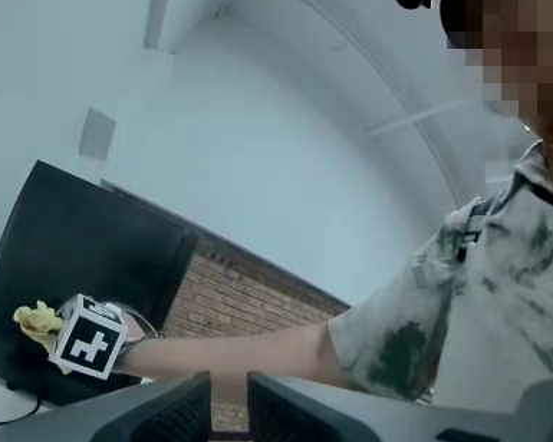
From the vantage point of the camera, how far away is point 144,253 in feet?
1.16

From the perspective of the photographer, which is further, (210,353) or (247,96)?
(247,96)

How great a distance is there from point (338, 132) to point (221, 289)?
1686mm

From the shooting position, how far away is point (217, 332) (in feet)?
4.12

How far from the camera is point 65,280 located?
269 millimetres

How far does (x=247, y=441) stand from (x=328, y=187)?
225.0cm

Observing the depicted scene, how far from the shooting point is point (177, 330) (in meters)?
1.11

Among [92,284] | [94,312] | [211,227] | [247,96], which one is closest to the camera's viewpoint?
[94,312]

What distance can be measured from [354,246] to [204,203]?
1371mm

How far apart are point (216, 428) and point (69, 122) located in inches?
81.95

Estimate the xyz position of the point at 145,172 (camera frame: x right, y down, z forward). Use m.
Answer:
(-0.666, -0.276, 1.006)

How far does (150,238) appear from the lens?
363 mm

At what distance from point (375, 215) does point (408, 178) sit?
948 millimetres

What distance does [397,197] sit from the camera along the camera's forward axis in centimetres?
252.0

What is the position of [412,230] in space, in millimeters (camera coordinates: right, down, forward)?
(1800, 70, 2734)

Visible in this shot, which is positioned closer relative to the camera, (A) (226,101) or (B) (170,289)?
(B) (170,289)

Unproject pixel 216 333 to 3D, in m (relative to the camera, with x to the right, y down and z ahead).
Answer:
(-0.380, 0.737, 1.246)

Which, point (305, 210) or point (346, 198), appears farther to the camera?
point (346, 198)

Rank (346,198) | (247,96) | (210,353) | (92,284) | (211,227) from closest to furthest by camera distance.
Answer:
(210,353) < (92,284) < (211,227) < (247,96) < (346,198)

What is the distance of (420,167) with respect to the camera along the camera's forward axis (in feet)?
7.97

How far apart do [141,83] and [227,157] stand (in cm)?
64.2

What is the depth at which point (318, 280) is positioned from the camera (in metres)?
1.65

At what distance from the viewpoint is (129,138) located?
97.0cm
